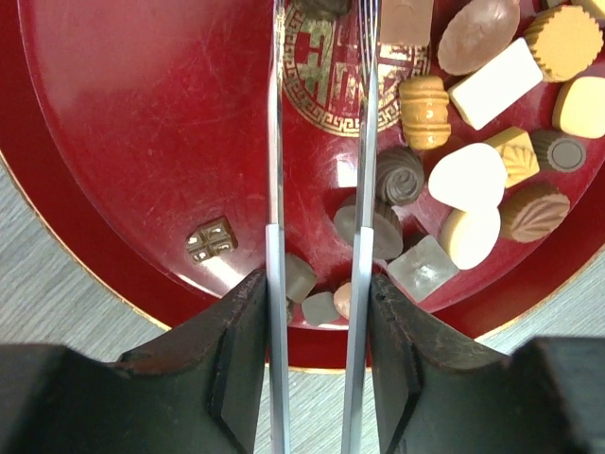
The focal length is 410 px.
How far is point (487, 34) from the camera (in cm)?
16.7
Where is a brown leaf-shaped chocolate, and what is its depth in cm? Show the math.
Pixel: (536, 208)
Endpoints: (501, 232), (563, 194)
Apparent size = √((563 − 501)² + (232 − 194)²) = 73 px
True size ≈ 3.4 cm
Distance = focal length × true size ÷ apparent size = 410 × 3.4 ÷ 73 = 19.1 cm
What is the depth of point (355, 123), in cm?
19.1
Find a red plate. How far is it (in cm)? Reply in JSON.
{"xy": [118, 85], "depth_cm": 17.9}
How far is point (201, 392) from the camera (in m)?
0.07
